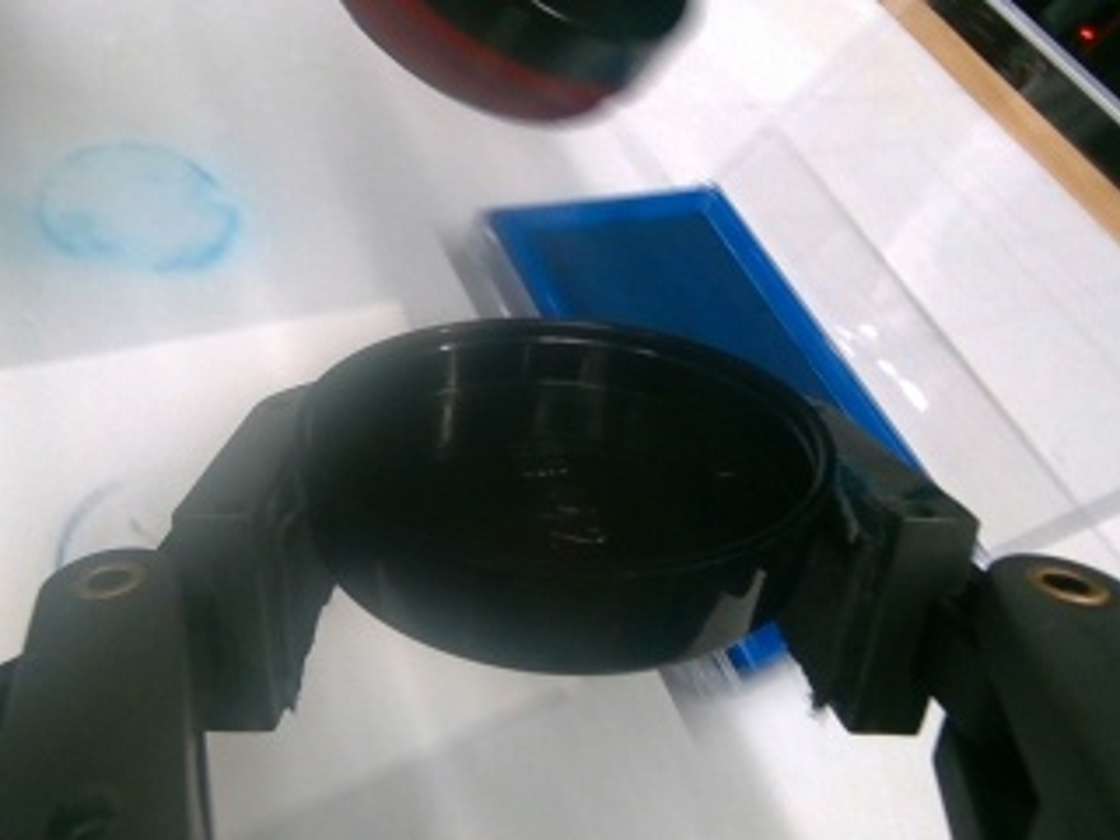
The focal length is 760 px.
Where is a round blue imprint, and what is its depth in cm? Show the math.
Pixel: (138, 211)
Opposite edges: (44, 189), (237, 223)
Size in pixels = √((237 − 44)² + (223 − 189)²) = 196 px
Real size ≈ 4.8 cm
Distance = focal length × real size / size in pixels = 760 × 4.8 / 196 = 18.6 cm
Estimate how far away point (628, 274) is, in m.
0.213
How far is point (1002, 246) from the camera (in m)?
0.307
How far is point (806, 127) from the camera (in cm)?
31.4
